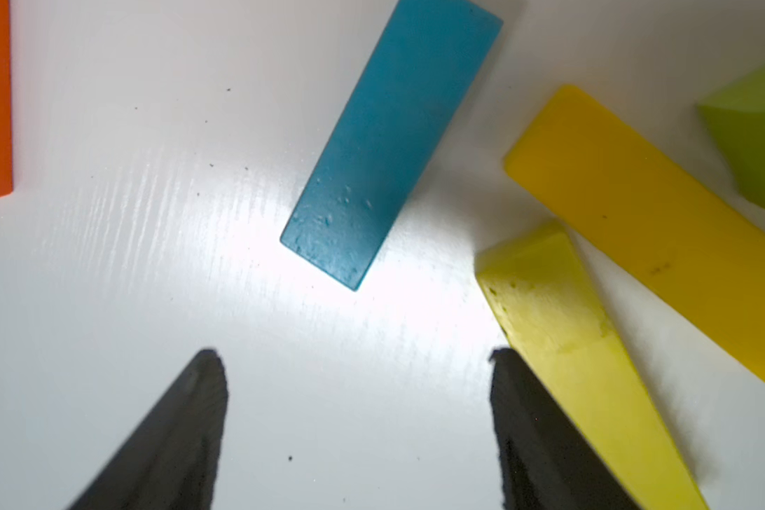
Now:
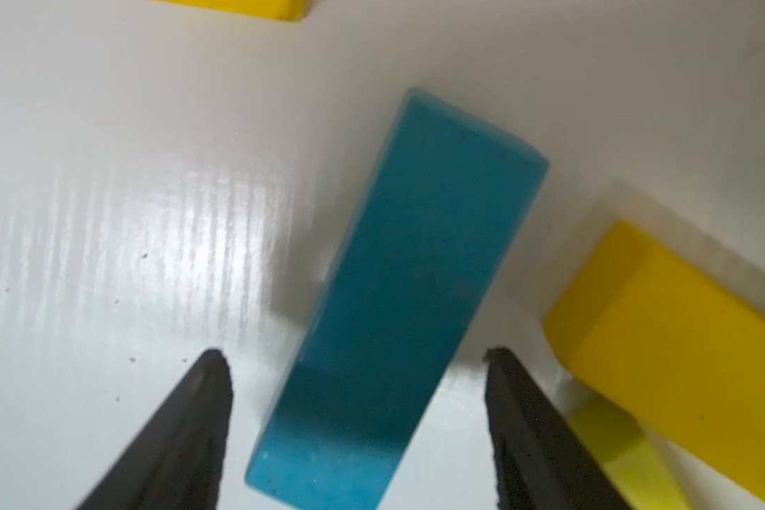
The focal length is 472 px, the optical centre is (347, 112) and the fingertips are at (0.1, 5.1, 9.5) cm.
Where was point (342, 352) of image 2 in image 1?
[351, 150]
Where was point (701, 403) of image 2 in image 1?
[604, 206]
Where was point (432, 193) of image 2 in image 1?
[422, 41]
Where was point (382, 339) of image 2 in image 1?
[379, 142]
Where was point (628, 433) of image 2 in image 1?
[548, 224]
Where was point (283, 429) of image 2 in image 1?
[308, 202]
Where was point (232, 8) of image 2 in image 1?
out of view
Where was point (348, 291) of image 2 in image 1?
[358, 105]
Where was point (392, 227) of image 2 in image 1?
[392, 62]
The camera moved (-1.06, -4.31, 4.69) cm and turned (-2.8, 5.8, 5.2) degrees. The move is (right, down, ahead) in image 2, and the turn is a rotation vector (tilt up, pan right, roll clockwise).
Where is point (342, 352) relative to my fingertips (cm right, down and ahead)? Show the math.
In image 1: (351, 150)
Lens distortion: small
Without the rotation = (351, 150) rotated by (2.8, -5.8, -5.2) degrees = (306, 129)
Shift in y = 129 - 352 = -223 px
Pixels from centre = 129 - 112 = 17 px
Depth = (focal length * move down - pixels from centre * move ahead) / shift = (472 * (-4.31) - 17 * 4.69) / (-223) = (-2034.32 - 79.73) / (-223) = -2114.05 / (-223) = 9.5 cm
Right of the camera ≈ -0.1 cm
Down from the camera ≈ 4.5 cm
From the fingertips = (right, down, depth) - fingertips = (-0.1, 4.5, 9.5) - (0.1, 5.1, 9.5) = (-0.2, -0.6, 0.0) cm
Is that point where the fingertips would close? yes
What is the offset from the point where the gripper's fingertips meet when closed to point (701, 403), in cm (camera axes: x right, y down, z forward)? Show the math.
In image 1: (604, 206)
Lens distortion: small
Without the rotation = (604, 206) rotated by (2.8, -5.8, -5.2) degrees = (549, 158)
Shift in y = 158 - 403 = -245 px
Pixels from centre = 158 - 112 = 46 px
Depth = (focal length * move down - pixels from centre * move ahead) / shift = (472 * (-4.31) - 46 * 4.69) / (-245) = (-2034.32 - 215.74) / (-245) = -2250.06 / (-245) = 9.2 cm
Right of the camera ≈ 6.9 cm
Down from the camera ≈ 5.3 cm
From the fingertips = (right, down, depth) - fingertips = (6.9, 5.3, 9.2) - (0.1, 5.1, 9.5) = (6.8, 0.2, -0.3) cm
Is that point where the fingertips would close? no
